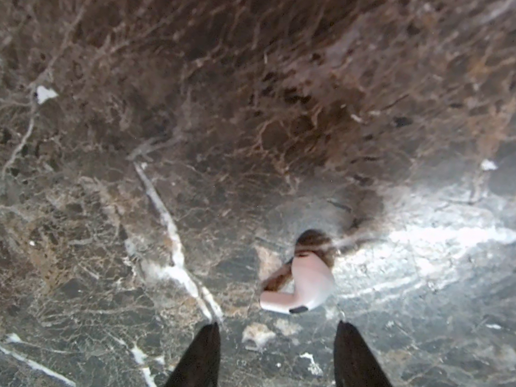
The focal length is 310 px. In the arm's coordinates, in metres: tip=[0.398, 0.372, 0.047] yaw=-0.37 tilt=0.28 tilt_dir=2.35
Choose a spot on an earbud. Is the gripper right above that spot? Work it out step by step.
Earbud: pixel (308, 280)
Spot straight below the gripper: (284, 294)
Gap right in the picture ≈ 0.008 m
Gap up in the picture ≈ 0.007 m
Picture right, in the arm's axes = (cos(yaw), sin(yaw)) = (cos(-0.37), sin(-0.37)) = (0.932, -0.362)
Picture up, in the arm's axes = (-sin(yaw), cos(yaw)) = (0.362, 0.932)
Move = gap right × picture right + gap up × picture up = 0.008 × (0.932, -0.362) + 0.007 × (0.362, 0.932) = (0.010, 0.004) m
New position = tip + move = (0.398, 0.372) + (0.010, 0.004) = (0.408, 0.376) m
Length of the move = √(0.010² + 0.004²) = 0.011 m
Lined up (within 0.02 m)? 0.011 < 0.02, so yes
